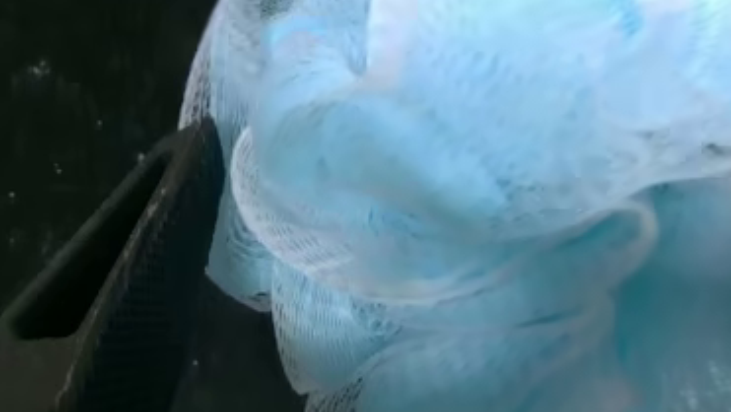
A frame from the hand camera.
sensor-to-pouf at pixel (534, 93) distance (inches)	4
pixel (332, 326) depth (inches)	4
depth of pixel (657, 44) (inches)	4
